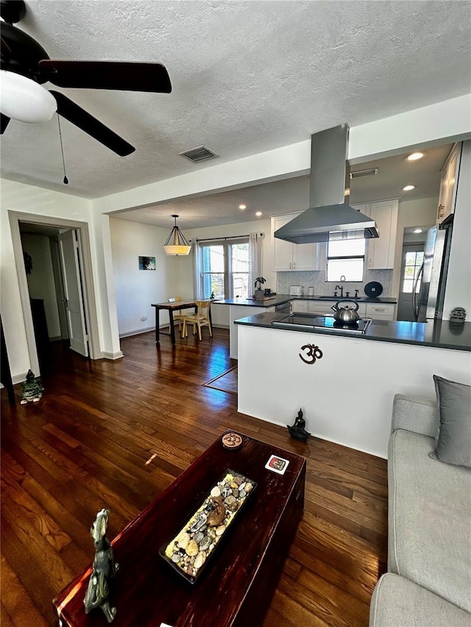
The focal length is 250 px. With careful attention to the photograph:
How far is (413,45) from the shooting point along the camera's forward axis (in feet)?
4.21

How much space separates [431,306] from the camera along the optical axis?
8.13 feet

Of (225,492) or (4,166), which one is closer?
(225,492)

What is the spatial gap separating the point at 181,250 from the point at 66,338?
3.29 meters

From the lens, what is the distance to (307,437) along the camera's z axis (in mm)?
2215

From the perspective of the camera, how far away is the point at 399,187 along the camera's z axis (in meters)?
3.53

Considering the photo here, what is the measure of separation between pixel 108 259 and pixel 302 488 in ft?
13.4

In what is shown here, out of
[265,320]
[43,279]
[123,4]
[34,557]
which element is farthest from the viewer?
[43,279]

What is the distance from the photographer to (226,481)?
1241 mm

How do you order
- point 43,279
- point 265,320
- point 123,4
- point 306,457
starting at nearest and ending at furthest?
1. point 123,4
2. point 306,457
3. point 265,320
4. point 43,279

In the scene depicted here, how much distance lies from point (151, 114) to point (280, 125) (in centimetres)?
98

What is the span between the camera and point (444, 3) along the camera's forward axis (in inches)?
42.8

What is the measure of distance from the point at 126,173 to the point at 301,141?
1954 millimetres

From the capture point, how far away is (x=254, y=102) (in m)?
1.72

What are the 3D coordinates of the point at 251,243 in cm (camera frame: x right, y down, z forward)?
(36, -159, 571)

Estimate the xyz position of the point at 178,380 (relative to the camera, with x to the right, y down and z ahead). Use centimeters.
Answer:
(-77, 91, 342)

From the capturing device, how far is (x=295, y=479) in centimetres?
129

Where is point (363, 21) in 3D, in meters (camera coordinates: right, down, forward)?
(0.59, -1.35, 1.17)

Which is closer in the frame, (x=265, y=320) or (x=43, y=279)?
(x=265, y=320)

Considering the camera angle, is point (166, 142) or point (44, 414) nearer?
point (166, 142)

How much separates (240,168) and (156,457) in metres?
2.78

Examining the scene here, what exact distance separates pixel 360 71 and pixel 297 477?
229 cm

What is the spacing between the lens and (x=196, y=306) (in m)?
5.52
